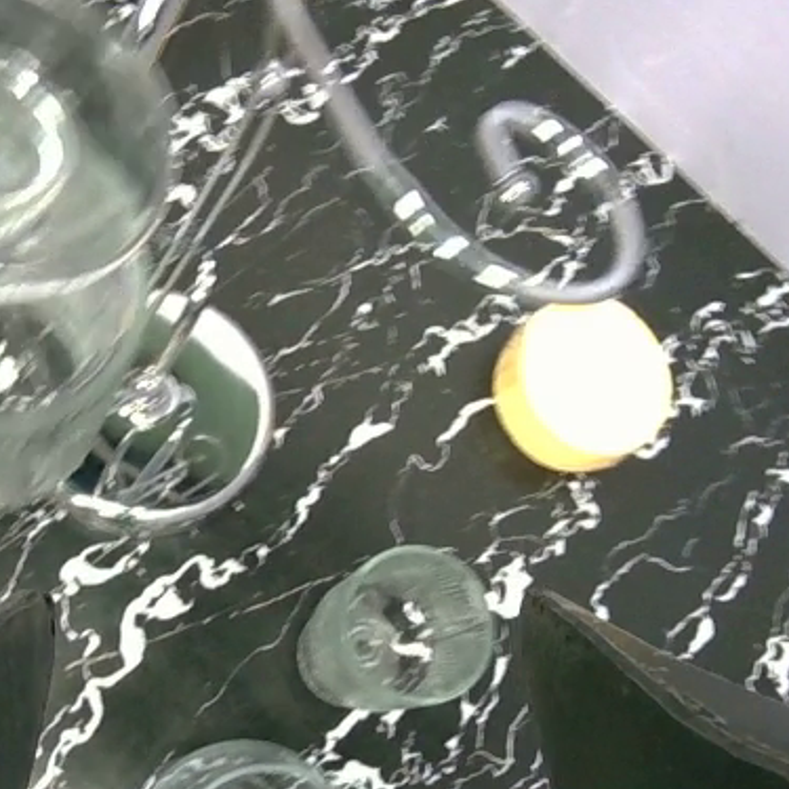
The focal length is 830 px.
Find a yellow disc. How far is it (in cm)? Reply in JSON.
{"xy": [581, 381], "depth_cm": 49.8}
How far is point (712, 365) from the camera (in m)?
0.57
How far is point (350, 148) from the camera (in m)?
0.56
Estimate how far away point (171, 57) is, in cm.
54.5
